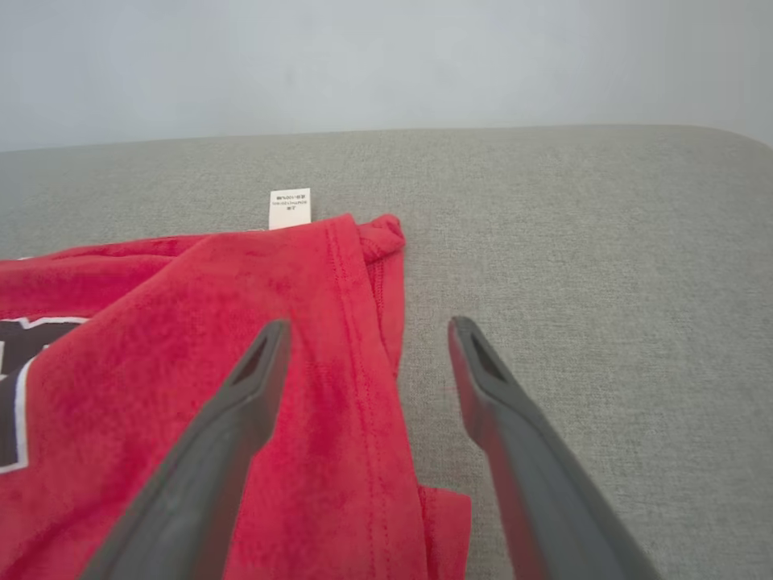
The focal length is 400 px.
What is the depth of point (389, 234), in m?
0.231
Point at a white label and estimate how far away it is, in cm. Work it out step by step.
Pixel: (288, 200)
Endpoints: (269, 209), (310, 207)
Span in the image = √((310 − 269)² + (209 − 207)²) = 41 px
Actual span ≈ 2.6 cm
Depth = focal length × actual span / span in the image = 400 × 2.6 / 41 = 25.4 cm
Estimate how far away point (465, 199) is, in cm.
27.7
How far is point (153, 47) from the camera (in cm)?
46.7
